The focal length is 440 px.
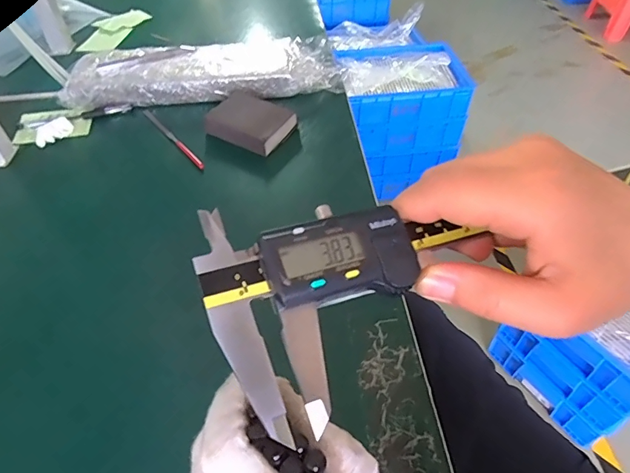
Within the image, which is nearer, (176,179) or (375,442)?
(375,442)

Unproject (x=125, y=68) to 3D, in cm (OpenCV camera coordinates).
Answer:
(-25.3, -22.4, 59.0)

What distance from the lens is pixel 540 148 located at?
0.17 m

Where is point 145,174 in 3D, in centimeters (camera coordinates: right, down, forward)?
(-23.5, -8.5, 61.2)

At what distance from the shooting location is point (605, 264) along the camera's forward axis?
163 mm

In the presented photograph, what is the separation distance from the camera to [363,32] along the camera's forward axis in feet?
4.98

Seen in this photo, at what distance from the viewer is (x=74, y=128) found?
0.56 metres

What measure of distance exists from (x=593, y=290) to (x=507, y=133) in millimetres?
2107

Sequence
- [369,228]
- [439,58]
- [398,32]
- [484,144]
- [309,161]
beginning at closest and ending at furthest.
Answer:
[369,228] → [309,161] → [439,58] → [398,32] → [484,144]

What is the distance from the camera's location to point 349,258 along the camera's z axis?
167mm

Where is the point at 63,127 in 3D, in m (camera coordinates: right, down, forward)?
(-0.312, -0.135, 0.550)

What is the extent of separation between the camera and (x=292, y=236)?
0.16 metres

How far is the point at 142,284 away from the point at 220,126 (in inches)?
10.66

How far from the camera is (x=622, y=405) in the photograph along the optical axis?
0.83 m

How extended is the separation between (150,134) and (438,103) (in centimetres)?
89.7

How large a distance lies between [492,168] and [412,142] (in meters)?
1.18

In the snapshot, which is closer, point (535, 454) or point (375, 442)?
point (375, 442)

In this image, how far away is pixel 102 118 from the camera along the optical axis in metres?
0.58

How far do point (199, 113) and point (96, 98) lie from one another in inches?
5.22

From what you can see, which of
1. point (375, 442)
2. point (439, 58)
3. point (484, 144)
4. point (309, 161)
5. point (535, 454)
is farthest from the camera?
point (484, 144)

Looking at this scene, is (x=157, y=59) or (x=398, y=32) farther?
(x=398, y=32)

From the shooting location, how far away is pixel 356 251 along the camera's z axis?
16.9cm

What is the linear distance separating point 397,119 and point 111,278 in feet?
2.98
